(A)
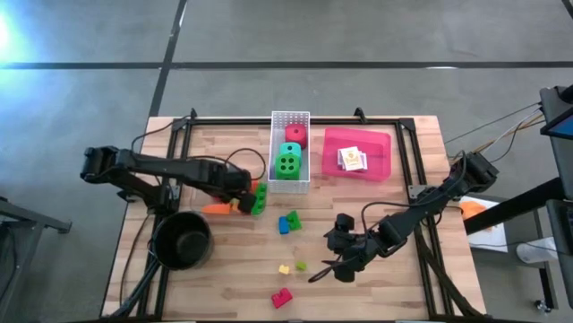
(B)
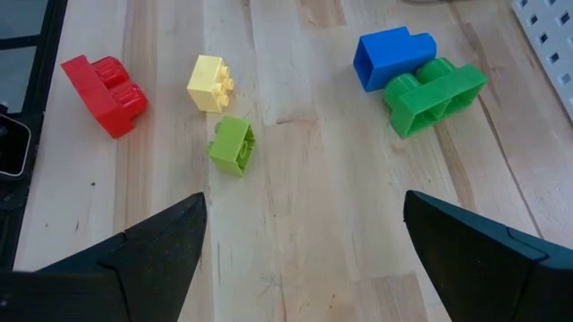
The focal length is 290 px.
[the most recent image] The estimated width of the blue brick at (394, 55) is 3.6 cm.
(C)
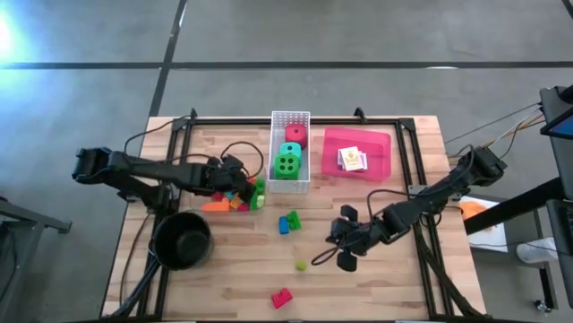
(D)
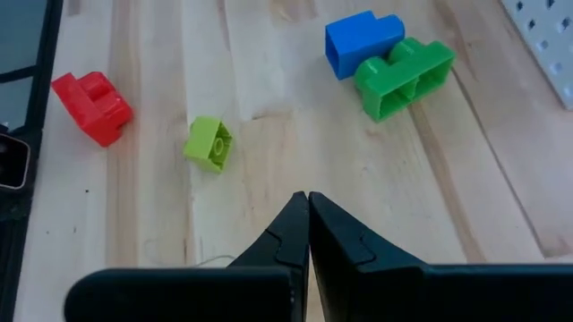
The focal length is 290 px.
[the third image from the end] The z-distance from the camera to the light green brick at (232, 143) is 19.6 cm.
